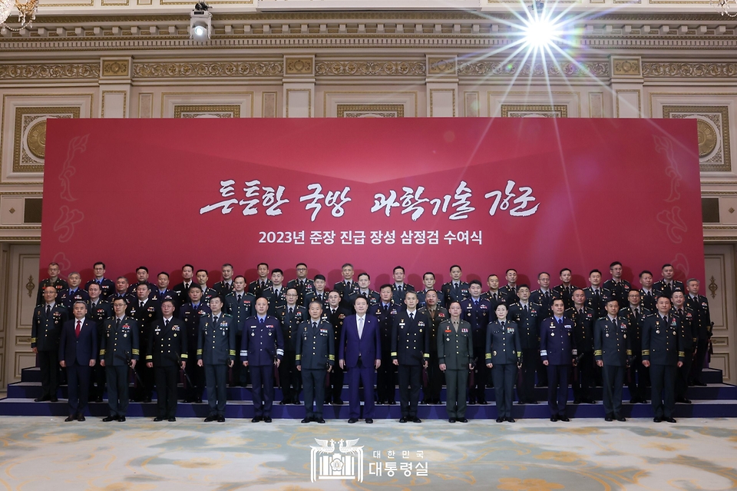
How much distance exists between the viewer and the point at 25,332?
29.0 feet

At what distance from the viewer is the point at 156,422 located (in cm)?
620

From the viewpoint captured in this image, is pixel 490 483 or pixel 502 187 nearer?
pixel 490 483

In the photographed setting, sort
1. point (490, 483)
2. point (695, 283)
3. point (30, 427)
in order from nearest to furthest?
point (490, 483)
point (30, 427)
point (695, 283)

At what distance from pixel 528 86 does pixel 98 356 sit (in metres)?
6.98

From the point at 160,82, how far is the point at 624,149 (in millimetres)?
6798

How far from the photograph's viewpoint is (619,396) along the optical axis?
630 cm

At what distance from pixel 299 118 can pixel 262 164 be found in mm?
781

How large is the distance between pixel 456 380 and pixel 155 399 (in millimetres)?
3416

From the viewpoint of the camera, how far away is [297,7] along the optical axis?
8.59 meters

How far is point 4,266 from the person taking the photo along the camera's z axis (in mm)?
8867

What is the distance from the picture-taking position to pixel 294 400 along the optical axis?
6.65 meters

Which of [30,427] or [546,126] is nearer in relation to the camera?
[30,427]

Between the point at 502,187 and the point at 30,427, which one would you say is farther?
the point at 502,187

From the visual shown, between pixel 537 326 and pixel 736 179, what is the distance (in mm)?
4426

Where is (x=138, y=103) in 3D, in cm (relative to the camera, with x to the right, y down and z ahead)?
(-352, -217, 912)

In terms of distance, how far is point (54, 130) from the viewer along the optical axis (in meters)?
7.98

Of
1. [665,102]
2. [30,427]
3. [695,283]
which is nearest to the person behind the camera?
[30,427]

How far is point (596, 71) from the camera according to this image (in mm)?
9094

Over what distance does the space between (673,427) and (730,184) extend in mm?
4506

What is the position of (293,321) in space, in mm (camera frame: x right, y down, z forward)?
(-844, 857, 6727)

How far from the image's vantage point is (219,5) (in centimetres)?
890

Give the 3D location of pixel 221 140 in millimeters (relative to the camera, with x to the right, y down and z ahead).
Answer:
(-1964, -1395, 7965)
